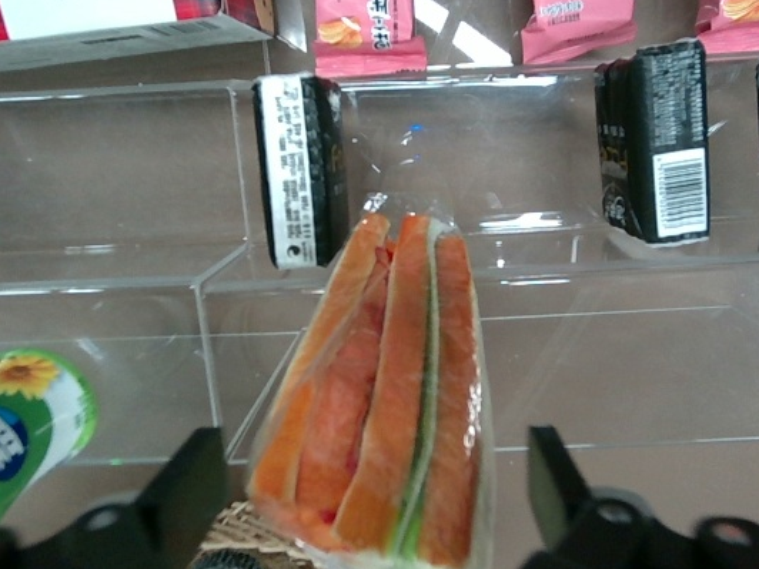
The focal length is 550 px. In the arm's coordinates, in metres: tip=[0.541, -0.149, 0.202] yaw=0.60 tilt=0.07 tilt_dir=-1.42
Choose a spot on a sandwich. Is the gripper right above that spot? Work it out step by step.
Sandwich: pixel (380, 402)
Where the gripper would land: (381, 434)
Offset right in the picture ≈ 0.002 m
Offset up in the picture ≈ 0.018 m
Picture right, in the arm's axes = (cos(yaw), sin(yaw)) = (cos(0.60), sin(0.60)) = (0.825, 0.565)
Picture up, in the arm's axes = (-sin(yaw), cos(yaw)) = (-0.565, 0.825)
Move = offset right × picture right + offset up × picture up = 0.002 × (0.825, 0.565) + 0.018 × (-0.565, 0.825) = (-0.009, 0.016) m
Target = tip + move = (0.541, -0.149) + (-0.009, 0.016) = (0.532, -0.133) m
Distance to move = √((-0.009)² + 0.016²) = 0.018 m
Lined up (within 0.02 m)? 0.018 < 0.02, so yes
